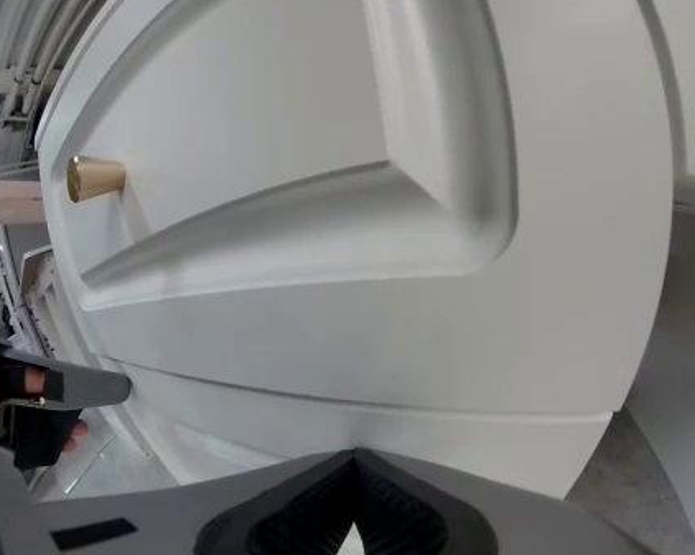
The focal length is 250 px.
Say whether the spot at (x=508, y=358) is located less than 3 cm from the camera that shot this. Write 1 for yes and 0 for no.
0
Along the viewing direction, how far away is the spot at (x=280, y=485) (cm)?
6.3 cm
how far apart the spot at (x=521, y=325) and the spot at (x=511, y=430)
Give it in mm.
41 mm
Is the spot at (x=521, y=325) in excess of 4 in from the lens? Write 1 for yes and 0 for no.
0
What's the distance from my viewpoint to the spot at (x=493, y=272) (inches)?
2.3 in
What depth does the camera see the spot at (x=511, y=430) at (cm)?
6.5 cm
